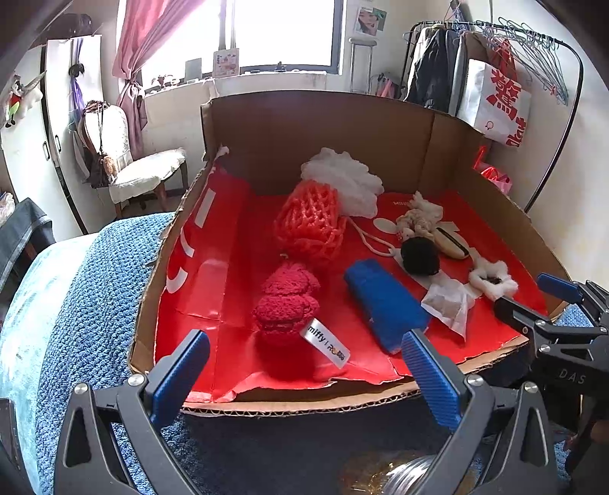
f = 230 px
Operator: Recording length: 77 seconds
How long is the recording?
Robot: 77 seconds
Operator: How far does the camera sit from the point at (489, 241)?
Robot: 9.4 in
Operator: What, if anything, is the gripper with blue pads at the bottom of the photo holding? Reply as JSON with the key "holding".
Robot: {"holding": null}
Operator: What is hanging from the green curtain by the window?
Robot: The curtain by the window is pink, not green, and nothing is clearly seen hanging from it.
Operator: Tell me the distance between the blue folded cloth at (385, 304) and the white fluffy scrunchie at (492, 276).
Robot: 5.9 in
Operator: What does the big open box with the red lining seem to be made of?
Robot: It seems to be made of brown corrugated cardboard.
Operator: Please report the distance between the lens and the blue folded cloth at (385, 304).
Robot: 6.4 in
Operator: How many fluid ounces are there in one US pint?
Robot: There are 16 US fluid ounces in one US pint.
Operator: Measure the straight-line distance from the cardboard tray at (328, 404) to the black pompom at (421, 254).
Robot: 6.0 in
